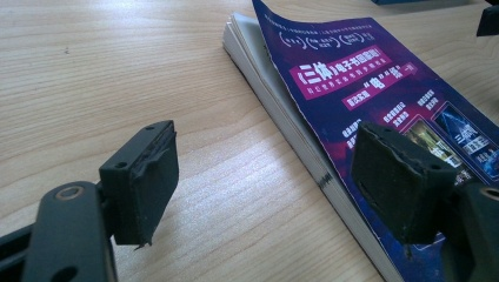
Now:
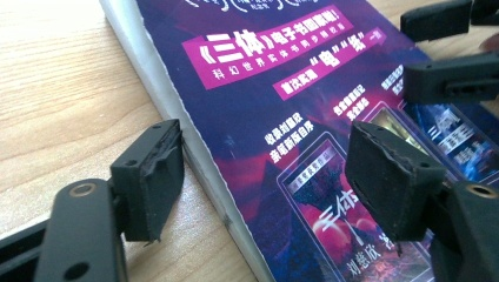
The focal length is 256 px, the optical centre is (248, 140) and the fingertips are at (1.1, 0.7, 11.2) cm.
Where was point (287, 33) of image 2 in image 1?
[346, 64]
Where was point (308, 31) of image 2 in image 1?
[360, 63]
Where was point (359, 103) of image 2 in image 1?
[401, 115]
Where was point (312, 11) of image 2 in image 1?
[361, 49]
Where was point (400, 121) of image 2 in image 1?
[433, 129]
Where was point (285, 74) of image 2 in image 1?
[348, 93]
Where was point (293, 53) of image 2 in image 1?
[352, 79]
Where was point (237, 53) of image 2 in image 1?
[317, 78]
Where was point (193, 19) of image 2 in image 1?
[290, 55]
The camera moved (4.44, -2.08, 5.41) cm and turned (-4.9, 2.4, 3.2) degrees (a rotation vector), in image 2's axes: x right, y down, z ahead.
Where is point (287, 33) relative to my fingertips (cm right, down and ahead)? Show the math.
Same point in image 1: (346, 64)
Lens distortion: small
With the camera's turn undone = (346, 64) rotated by (4.9, -2.4, -3.2) degrees = (332, 36)
Parallax in x = 332 − 287 = 45 px
Pixels from centre = 332 − 248 = 84 px
Depth = (focal length × move right − pixels from centre × move ahead) / parallax = (256 × 4.44 − 84 × 5.41) / 45 = (1136.64 − 454.44) / 45 = 682.2 / 45 = 15.2 cm
Right of the camera = (x − centre x) × depth / focal length = (287 − 248) × 15.2 / 256 = 2.3 cm
Down from the camera = (y − centre y) × depth / focal length = (33 − 140) × 15.2 / 256 = -6.4 cm
Offset = (right, down, depth) − fingertips = (2.3, -6.4, 15.2) − (1.1, 0.7, 11.2) = (1.2, -7.1, 4.0) cm
Between the fingers? no
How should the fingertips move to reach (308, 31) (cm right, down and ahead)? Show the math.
Same point in image 1: (360, 63)
Lens distortion: small
With the camera's turn undone = (360, 63) rotated by (4.9, -2.4, -3.2) degrees = (346, 34)
Parallax in x = 346 − 308 = 38 px
Pixels from centre = 346 − 248 = 98 px
Depth = (focal length × move right − pixels from centre × move ahead) / parallax = (256 × 4.44 − 98 × 5.41) / 38 = (1136.64 − 530.18) / 38 = 606.46 / 38 = 16.0 cm
Right of the camera = (x − centre x) × depth / focal length = (308 − 248) × 16.0 / 256 = 3.8 cm
Down from the camera = (y − centre y) × depth / focal length = (31 − 140) × 16.0 / 256 = -6.8 cm
Offset = (right, down, depth) − fingertips = (3.8, -6.8, 16.0) − (1.1, 0.7, 11.2) = (2.7, -7.5, 4.8) cm
Between the fingers? no
